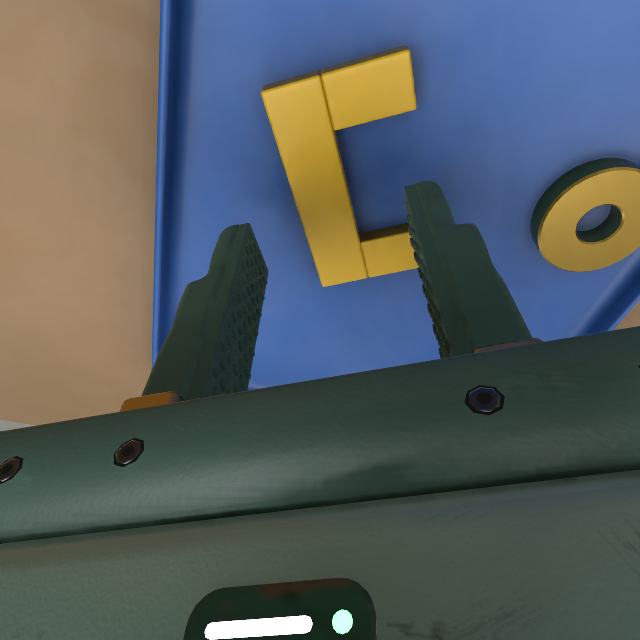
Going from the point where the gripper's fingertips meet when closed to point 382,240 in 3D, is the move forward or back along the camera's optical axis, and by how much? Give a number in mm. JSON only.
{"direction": "forward", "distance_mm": 32}

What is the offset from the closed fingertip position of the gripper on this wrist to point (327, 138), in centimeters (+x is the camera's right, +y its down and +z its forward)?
(-0.1, -3.3, 0.7)

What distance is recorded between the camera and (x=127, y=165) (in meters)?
0.176

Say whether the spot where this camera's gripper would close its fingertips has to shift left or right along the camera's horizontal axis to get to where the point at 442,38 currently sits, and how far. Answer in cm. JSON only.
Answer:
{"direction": "right", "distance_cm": 3.4}

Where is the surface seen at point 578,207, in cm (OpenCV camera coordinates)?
(9.5, -4.1, 17.0)

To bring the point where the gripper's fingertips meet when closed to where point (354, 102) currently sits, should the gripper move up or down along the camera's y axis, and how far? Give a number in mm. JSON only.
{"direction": "up", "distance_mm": 41}

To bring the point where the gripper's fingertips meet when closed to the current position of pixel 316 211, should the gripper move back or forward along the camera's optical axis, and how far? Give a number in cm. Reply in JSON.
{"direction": "forward", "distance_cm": 2.4}

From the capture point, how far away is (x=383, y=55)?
0.464ft

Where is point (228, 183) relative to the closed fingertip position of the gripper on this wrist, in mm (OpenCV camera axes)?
(-39, -23, 26)

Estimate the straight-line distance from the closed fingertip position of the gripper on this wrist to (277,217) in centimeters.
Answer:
4.3

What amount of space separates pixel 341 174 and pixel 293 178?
0.057ft

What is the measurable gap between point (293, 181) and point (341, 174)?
17 millimetres

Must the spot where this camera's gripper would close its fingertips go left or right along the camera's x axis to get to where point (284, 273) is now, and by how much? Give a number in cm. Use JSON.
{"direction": "left", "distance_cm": 1.9}

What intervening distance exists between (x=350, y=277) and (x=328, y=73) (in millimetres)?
78

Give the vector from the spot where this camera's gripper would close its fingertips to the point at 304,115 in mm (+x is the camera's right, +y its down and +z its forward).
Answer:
(-9, -39, 2)

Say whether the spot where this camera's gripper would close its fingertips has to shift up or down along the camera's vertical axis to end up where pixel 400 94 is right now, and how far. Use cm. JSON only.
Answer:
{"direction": "up", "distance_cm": 4.3}

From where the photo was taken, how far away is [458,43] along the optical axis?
0.145 meters

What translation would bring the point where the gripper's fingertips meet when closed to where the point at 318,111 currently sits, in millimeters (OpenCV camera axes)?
(-4, -39, 1)

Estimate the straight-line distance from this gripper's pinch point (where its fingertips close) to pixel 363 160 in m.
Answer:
0.038

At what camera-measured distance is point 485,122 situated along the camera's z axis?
16.0cm
